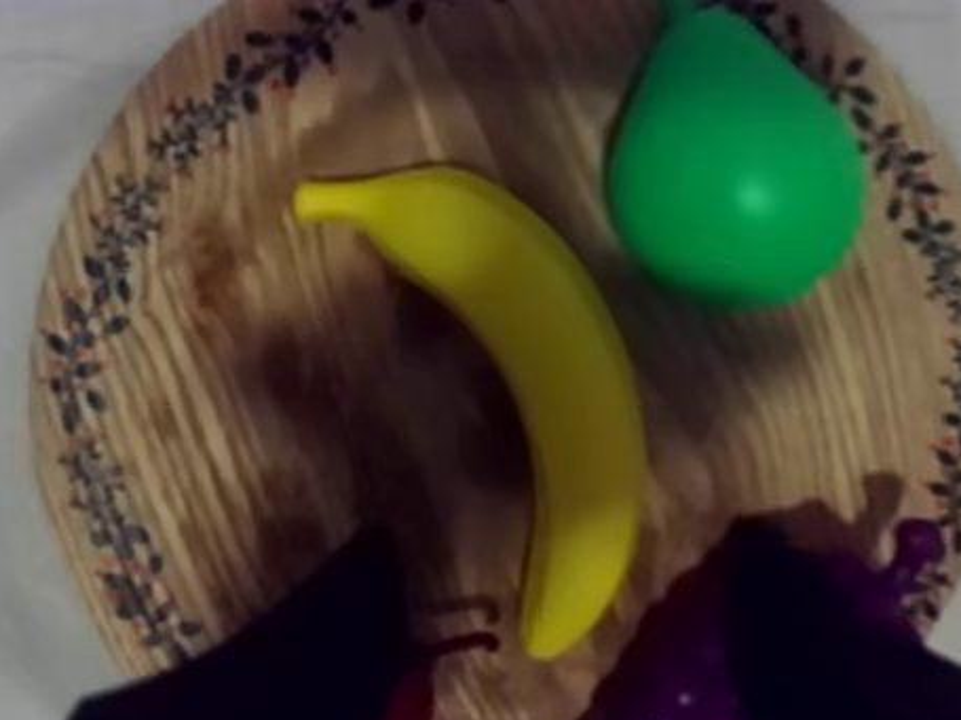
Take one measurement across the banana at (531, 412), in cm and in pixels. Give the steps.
Physical size ≈ 12.0 cm
Endpoints: (404, 172), (620, 579)
Size in pixels = √((620 - 404)² + (579 - 172)²) = 461 px
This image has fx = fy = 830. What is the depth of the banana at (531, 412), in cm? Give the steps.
Depth = focal length × physical size / size in pixels = 830 × 12.0 / 461 = 21.6 cm
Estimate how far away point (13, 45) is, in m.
0.182
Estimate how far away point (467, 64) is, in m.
0.212
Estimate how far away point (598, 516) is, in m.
0.208
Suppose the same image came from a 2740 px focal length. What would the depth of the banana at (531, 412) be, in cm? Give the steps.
Depth = focal length × physical size / size in pixels = 2740 × 12.0 / 461 = 71.3 cm
